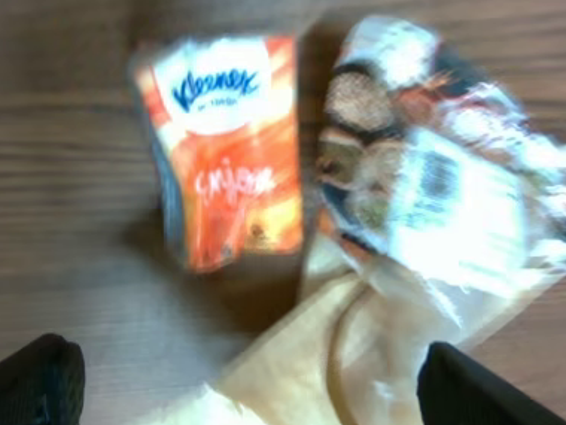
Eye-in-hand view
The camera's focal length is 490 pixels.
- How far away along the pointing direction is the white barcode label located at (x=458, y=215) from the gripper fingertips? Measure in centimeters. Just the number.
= 5.2
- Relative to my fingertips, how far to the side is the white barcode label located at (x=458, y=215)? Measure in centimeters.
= 6.2 right
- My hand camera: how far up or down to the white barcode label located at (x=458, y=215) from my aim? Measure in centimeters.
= 0.5 up
